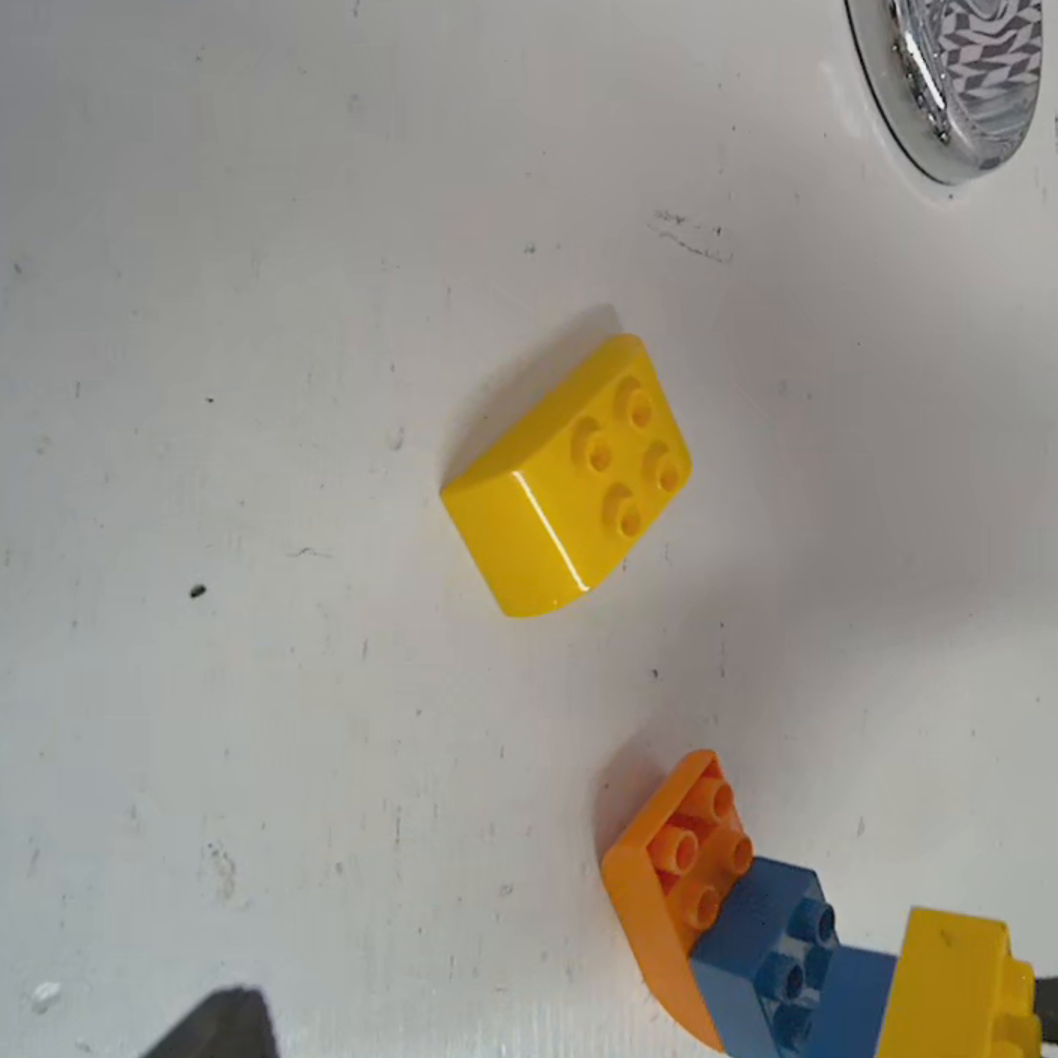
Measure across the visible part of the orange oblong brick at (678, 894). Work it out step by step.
Real size ≈ 2.9 cm
Endpoints: (603, 882), (722, 901)
Size in pixels = sqrt((722 - 603)^2 + (901 - 882)^2) = 121 px
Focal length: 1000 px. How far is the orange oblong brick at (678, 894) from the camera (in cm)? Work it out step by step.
Depth = focal length * real size / size in pixels = 1000 * 2.9 / 121 = 24.0 cm
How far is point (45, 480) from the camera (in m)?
0.16
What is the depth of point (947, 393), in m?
0.41
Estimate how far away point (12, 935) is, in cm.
15.0
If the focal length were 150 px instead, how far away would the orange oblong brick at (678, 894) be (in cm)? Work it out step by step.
Depth = focal length * real size / size in pixels = 150 * 2.9 / 121 = 3.6 cm
